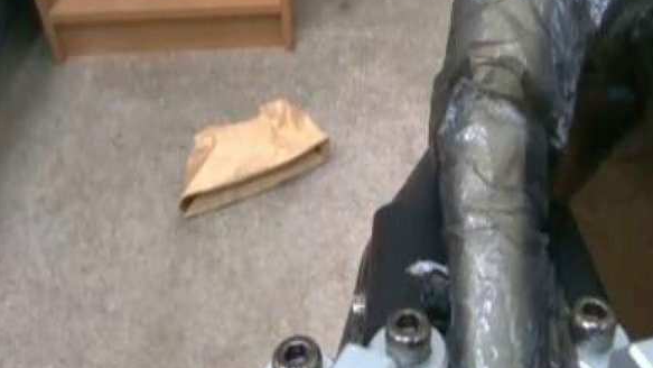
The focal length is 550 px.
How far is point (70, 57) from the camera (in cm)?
89.8
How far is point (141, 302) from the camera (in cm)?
63.6
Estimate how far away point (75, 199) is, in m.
0.725
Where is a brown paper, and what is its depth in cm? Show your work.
Location: (236, 161)
Edges: (184, 180), (317, 126)
Apparent span = √((317 - 184)² + (180 - 126)²) = 144 px
Actual span ≈ 17.8 cm
Distance = focal length × actual span / apparent span = 550 × 17.8 / 144 = 68.0 cm
